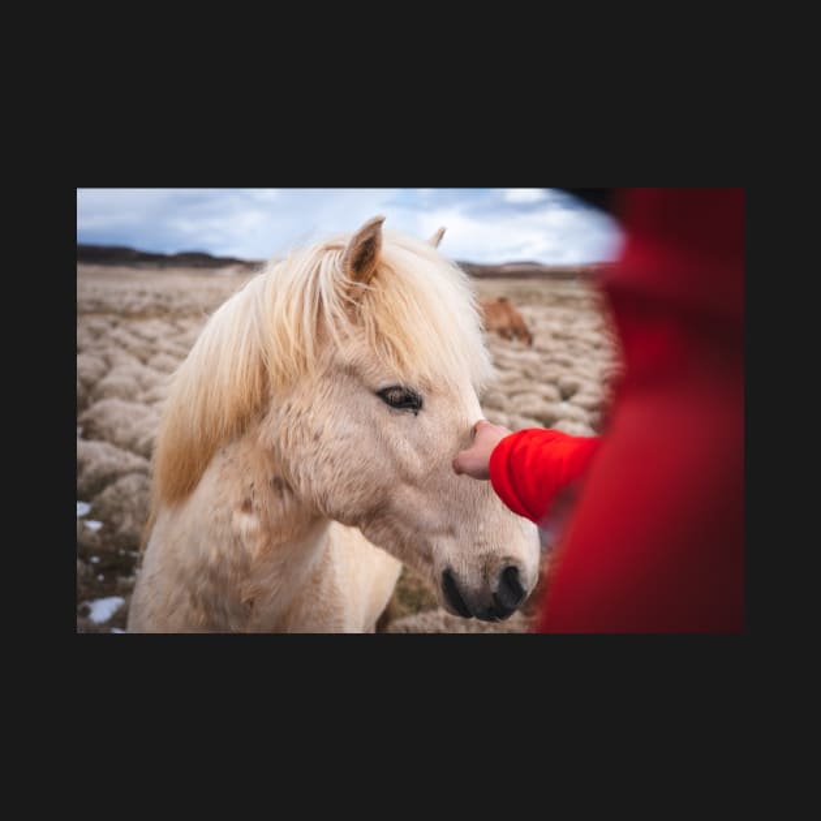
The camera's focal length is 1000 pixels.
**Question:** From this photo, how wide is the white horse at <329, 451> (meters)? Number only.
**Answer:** 0.59

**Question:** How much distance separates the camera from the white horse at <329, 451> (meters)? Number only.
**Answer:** 1.44

